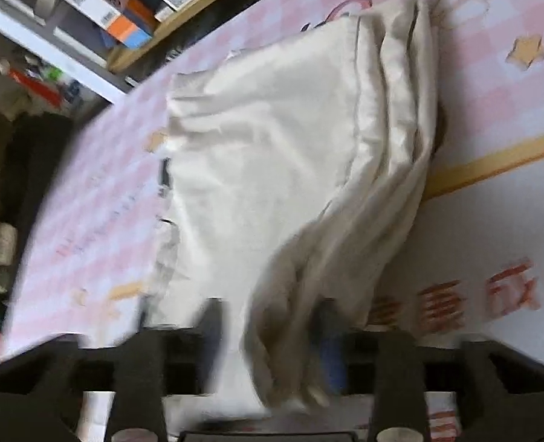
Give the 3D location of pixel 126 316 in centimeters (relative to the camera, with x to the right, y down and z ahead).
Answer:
(-14.3, 9.5, 42.1)

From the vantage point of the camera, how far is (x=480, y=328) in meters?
0.21

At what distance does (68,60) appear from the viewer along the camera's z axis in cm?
60.8

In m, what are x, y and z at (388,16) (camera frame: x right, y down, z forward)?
(0.087, -0.151, 0.302)

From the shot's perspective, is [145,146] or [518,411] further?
[145,146]

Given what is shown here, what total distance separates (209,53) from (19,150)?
46.0 cm

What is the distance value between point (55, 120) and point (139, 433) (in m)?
0.86

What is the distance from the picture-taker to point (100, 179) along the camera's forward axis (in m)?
0.60

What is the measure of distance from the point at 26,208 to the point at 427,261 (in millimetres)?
695

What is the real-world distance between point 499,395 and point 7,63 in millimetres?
835

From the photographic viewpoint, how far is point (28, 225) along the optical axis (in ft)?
2.31

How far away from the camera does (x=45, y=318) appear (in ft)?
1.84

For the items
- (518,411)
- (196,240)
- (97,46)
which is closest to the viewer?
(518,411)

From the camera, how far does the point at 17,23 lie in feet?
1.76

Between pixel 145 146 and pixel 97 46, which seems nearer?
pixel 145 146

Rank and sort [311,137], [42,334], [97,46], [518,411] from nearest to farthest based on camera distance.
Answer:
[518,411], [311,137], [42,334], [97,46]

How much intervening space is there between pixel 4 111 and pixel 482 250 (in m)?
0.88

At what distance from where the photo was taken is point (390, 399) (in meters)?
0.07

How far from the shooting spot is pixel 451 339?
21.8 centimetres

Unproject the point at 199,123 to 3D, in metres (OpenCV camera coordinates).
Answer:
(-0.067, -0.090, 0.407)

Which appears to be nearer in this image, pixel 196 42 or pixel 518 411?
pixel 518 411

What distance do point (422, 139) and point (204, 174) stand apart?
18.8 centimetres

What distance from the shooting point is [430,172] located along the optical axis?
265mm
